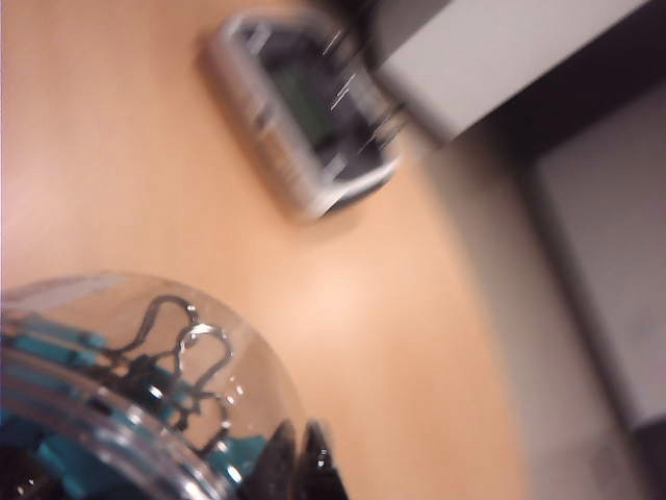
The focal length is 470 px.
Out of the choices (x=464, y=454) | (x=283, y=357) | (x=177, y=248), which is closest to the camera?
(x=177, y=248)

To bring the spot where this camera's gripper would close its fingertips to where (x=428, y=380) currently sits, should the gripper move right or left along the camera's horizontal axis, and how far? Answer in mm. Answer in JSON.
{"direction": "right", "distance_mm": 93}

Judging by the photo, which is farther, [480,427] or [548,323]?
[548,323]

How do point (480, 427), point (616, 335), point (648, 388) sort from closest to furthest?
point (480, 427) → point (648, 388) → point (616, 335)

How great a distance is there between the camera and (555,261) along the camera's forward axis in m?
4.685

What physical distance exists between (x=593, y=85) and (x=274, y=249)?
5.491 meters

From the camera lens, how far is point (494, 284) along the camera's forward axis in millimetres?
3261

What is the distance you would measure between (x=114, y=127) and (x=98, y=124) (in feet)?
0.035

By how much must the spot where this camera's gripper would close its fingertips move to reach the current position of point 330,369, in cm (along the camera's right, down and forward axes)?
(0.3, 5.1, 25.0)

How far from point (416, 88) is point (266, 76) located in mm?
3047

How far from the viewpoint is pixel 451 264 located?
0.630 metres

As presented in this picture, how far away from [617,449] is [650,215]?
1979 millimetres

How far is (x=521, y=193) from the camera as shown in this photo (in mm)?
5198

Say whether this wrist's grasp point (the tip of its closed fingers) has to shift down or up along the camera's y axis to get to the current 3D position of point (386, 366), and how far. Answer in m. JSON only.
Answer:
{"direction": "down", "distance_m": 0.063}

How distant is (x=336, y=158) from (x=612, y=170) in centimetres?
490.9

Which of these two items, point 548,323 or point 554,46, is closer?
point 554,46

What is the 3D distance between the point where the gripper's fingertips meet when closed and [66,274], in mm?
183

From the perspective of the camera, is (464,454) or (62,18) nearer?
(62,18)

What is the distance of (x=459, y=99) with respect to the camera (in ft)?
10.942

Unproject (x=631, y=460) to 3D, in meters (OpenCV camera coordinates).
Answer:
(2.288, 1.664, 3.708)

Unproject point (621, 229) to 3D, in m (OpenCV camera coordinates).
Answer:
(2.524, -0.167, 4.248)

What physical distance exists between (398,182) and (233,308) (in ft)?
1.206

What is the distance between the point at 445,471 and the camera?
402 mm

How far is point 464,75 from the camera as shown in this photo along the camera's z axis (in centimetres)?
318.0

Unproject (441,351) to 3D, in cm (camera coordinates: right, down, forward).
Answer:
(10.8, 10.8, 49.6)

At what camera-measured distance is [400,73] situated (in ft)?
10.205

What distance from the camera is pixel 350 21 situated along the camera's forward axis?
3.211 m
